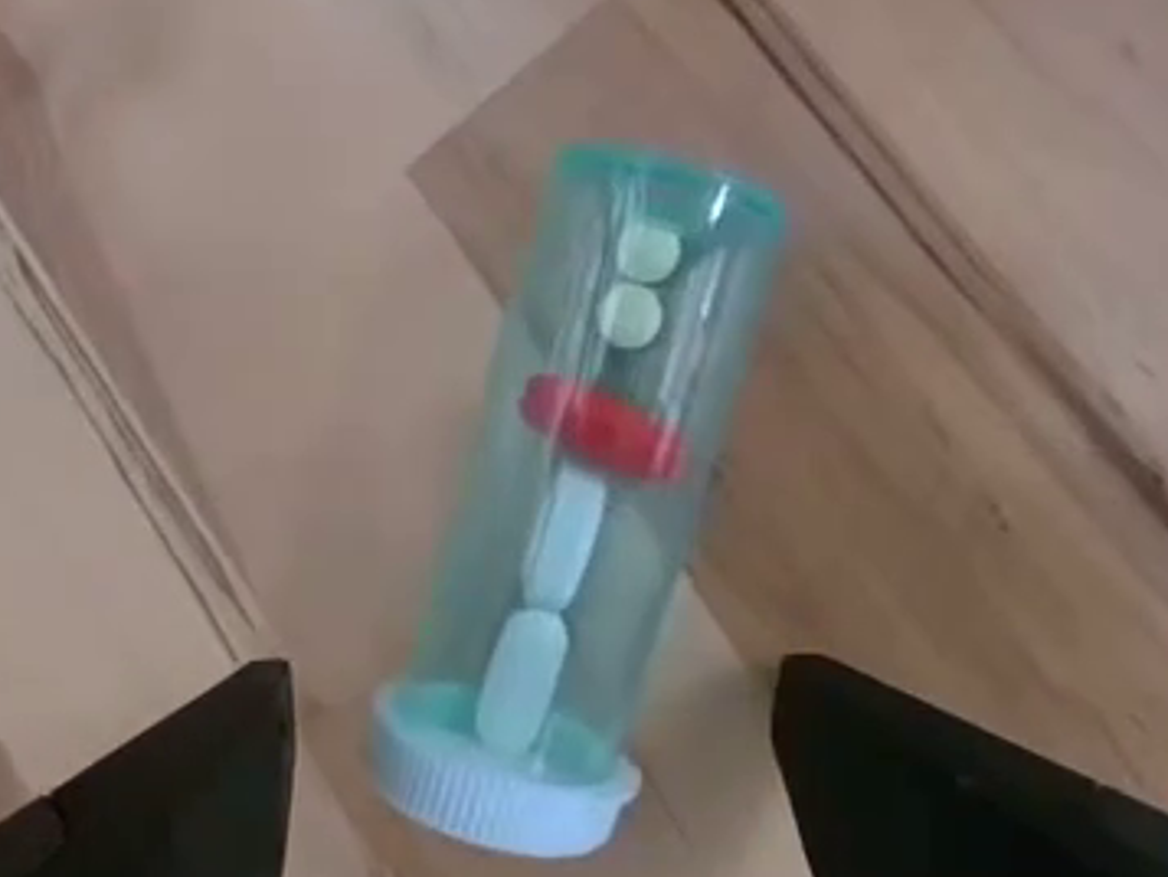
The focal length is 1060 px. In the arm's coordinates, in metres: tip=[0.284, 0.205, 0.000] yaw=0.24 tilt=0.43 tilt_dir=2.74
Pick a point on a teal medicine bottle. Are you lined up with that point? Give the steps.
Teal medicine bottle: pixel (587, 518)
Where the gripper would land: (556, 695)
Offset right in the picture ≈ 0.004 m
Offset up in the picture ≈ 0.020 m
Picture right, in the arm's axes = (cos(yaw), sin(yaw)) = (cos(0.24), sin(0.24)) = (0.971, 0.238)
Picture up, in the arm's axes = (-sin(yaw), cos(yaw)) = (-0.238, 0.971)
Move = offset right × picture right + offset up × picture up = 0.004 × (0.971, 0.238) + 0.020 × (-0.238, 0.971) = (-0.001, 0.020) m
Target = tip + move = (0.284, 0.205) + (-0.001, 0.020) = (0.283, 0.225) m
Length of the move = √((-0.001)² + 0.020²) = 0.02002 m
Lined up (within 0.02 m)? 0.02002 ≥ 0.02, so no
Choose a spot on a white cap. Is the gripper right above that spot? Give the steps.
White cap: pixel (508, 787)
Where the gripper would land: (556, 695)
Offset right in the picture ≈ -0.001 m
Offset up in the picture ≈ -0.005 m
Picture right, in the arm's axes = (cos(yaw), sin(yaw)) = (cos(0.24), sin(0.24)) = (0.971, 0.238)
Picture up, in the arm's axes = (-sin(yaw), cos(yaw)) = (-0.238, 0.971)
Move = offset right × picture right + offset up × picture up = -0.001 × (0.971, 0.238) + (-0.005) × (-0.238, 0.971) = (0.000, -0.005) m
Target = tip + move = (0.284, 0.205) + (0.000, -0.005) = (0.284, 0.200) m
Length of the move = √(0.000² + (-0.005)²) = 0.005 m
Lined up (within 0.02 m)? 0.005 < 0.02, so yes
